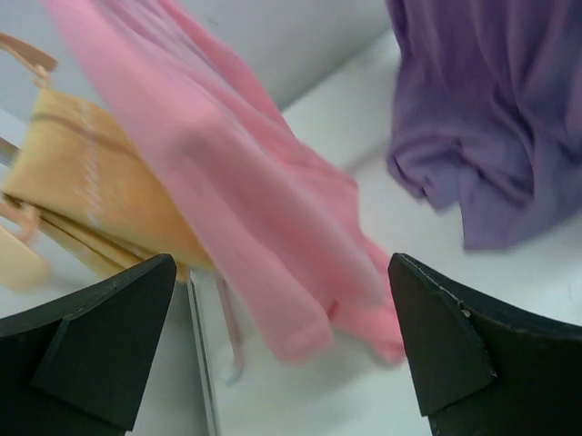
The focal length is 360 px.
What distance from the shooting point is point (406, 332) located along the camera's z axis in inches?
5.06

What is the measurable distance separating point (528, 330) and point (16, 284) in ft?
0.757

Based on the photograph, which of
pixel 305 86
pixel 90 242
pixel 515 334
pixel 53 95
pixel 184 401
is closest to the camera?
pixel 515 334

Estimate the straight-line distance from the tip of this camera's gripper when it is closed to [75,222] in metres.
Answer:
0.208

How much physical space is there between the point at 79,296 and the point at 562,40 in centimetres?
40.3

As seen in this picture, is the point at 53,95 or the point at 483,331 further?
the point at 53,95

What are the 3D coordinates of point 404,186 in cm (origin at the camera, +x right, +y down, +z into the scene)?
(15.0, -4.9, 48.1)

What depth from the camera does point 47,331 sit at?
75 mm

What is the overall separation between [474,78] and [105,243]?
0.498 m

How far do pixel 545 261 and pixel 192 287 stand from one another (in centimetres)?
48.4

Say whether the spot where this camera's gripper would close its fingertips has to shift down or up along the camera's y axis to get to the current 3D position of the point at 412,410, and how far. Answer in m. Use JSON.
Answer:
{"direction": "down", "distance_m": 0.177}

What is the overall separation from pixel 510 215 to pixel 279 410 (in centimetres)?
35.3

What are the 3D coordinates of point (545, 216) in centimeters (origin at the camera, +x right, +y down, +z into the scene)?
(26.3, -0.7, 36.7)

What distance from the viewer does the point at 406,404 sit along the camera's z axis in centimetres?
36.8

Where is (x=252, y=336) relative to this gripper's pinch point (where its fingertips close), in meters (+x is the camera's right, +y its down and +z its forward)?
(-0.052, 0.143, 0.346)

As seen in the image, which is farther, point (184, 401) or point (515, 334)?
point (184, 401)

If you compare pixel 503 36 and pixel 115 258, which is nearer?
pixel 115 258

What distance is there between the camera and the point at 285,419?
1.386ft

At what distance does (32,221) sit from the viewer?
0.242 m

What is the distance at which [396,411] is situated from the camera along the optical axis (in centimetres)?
37.0

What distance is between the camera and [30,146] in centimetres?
28.3

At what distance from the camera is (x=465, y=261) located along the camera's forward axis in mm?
406

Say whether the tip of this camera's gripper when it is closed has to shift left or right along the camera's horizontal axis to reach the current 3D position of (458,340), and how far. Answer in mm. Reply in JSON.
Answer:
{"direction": "right", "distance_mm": 46}

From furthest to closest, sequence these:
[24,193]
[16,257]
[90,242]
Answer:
[90,242], [24,193], [16,257]

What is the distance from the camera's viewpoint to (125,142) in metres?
0.398

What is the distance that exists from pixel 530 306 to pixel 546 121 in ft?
0.677

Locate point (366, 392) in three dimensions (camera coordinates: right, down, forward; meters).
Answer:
(0.081, 0.189, 0.392)
